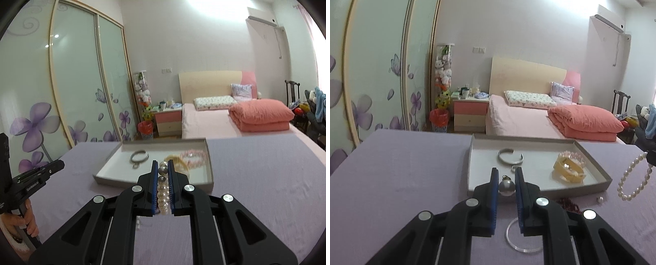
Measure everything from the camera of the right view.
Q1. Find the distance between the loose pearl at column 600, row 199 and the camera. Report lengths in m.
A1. Maybe 0.256 metres.

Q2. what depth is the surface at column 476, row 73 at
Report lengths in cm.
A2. 214.6 centimetres, roughly.

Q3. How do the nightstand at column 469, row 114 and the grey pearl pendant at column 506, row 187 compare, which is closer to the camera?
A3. The grey pearl pendant, by the look of it.

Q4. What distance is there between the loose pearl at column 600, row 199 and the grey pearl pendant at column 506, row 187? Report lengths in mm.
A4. Around 279 millimetres.

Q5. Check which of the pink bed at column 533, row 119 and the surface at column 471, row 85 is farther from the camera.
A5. The surface at column 471, row 85 is farther.

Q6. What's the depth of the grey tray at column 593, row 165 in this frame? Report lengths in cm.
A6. The camera is 35.5 centimetres from the grey tray at column 593, row 165.

